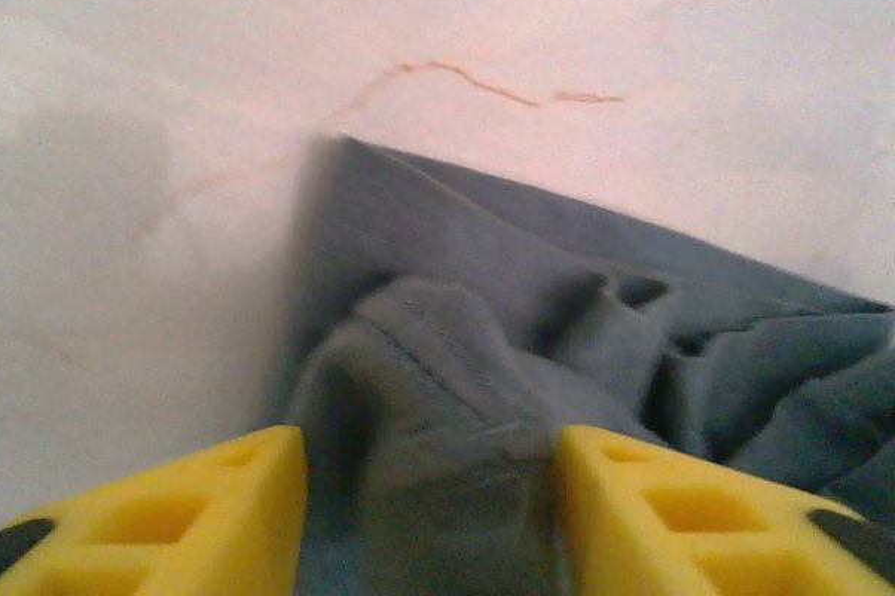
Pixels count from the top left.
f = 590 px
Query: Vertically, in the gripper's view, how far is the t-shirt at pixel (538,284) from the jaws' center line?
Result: up 0.1 centimetres
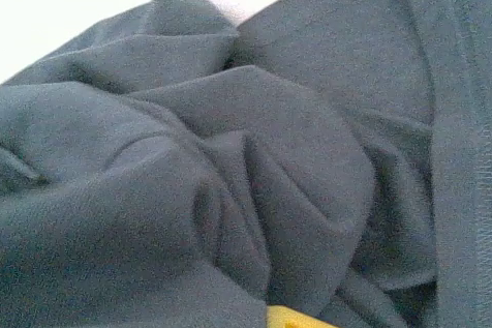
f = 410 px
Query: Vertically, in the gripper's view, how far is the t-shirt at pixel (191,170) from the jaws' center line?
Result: up 2.3 centimetres
